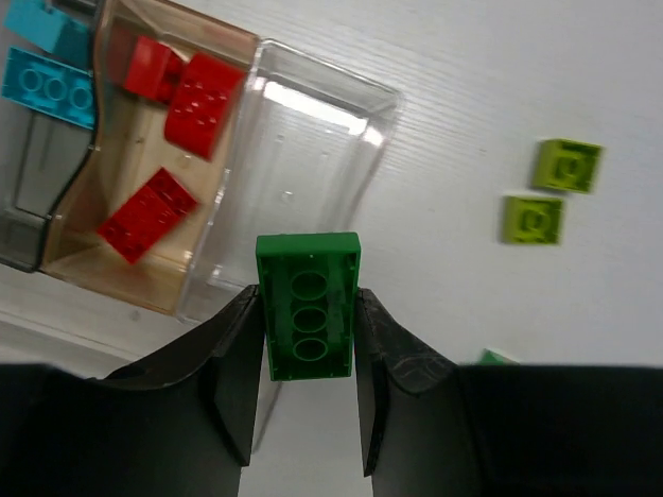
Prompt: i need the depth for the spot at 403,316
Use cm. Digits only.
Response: 31

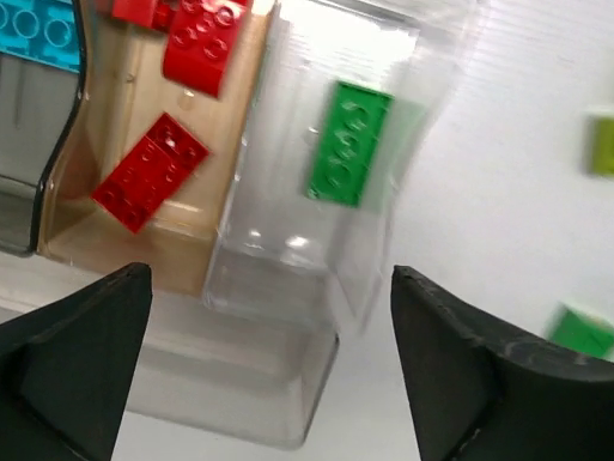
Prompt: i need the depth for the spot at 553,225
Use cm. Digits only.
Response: 29

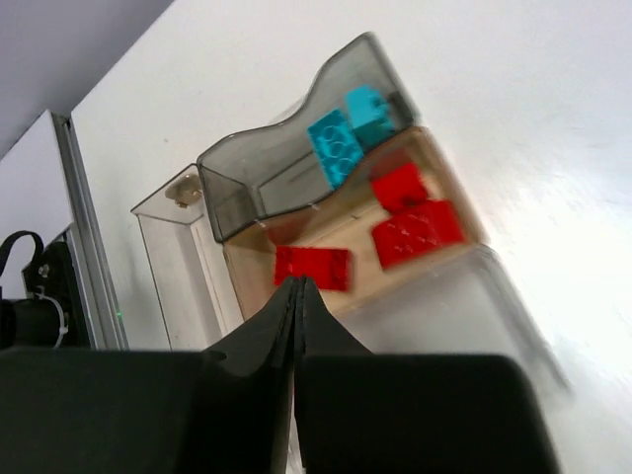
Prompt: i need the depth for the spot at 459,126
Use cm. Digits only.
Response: 28

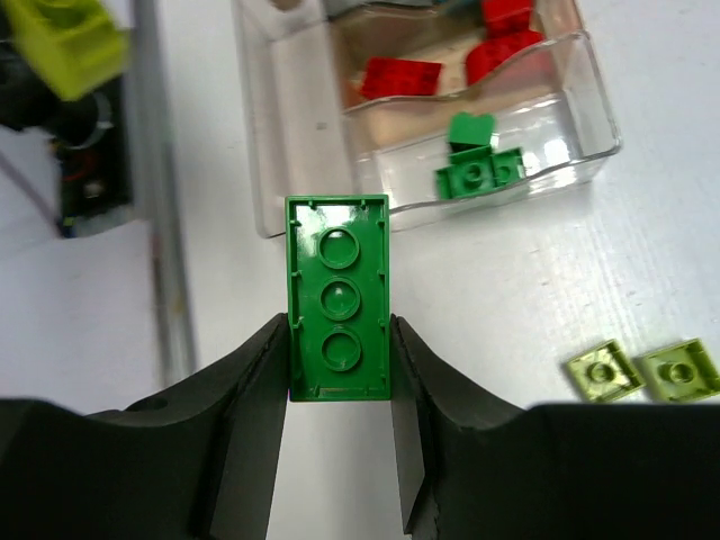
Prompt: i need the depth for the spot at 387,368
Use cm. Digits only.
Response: 13

